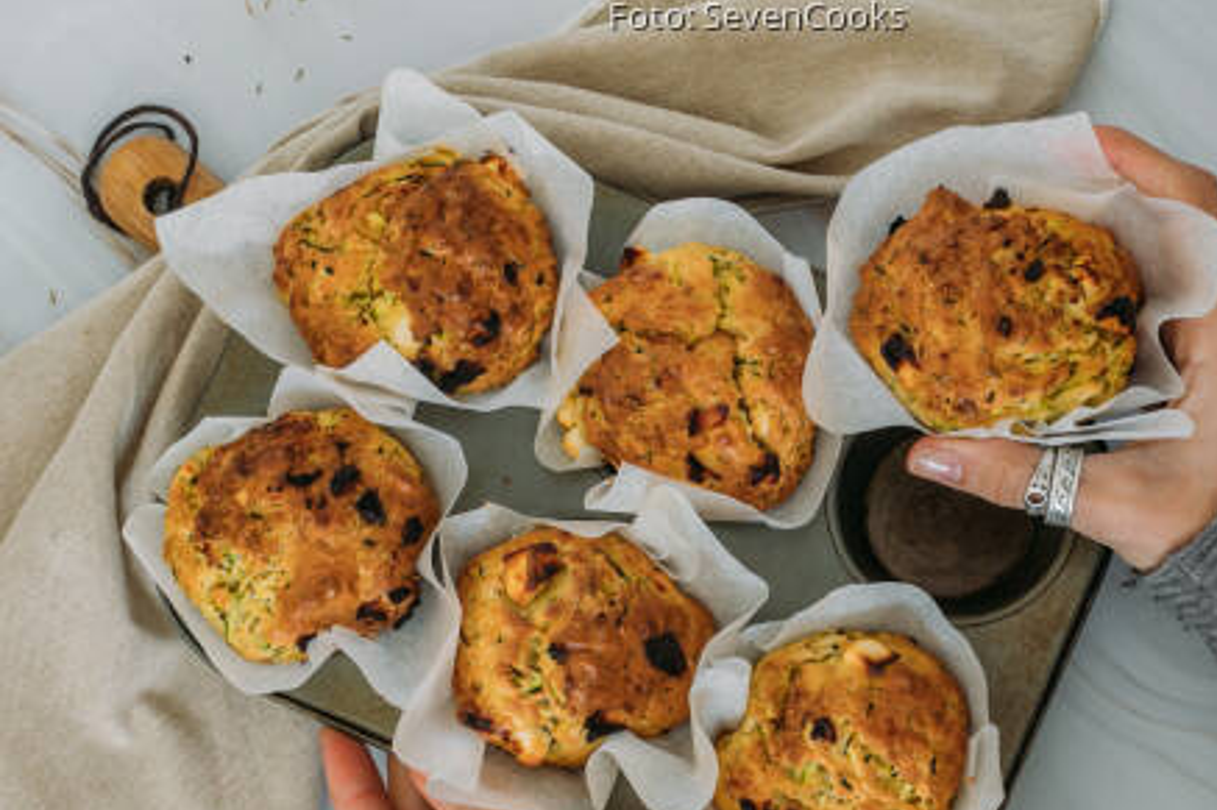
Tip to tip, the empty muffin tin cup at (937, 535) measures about 2.6 inches.
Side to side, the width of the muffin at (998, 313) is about 2.9 inches.
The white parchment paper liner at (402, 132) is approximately 4.8 inches in width.
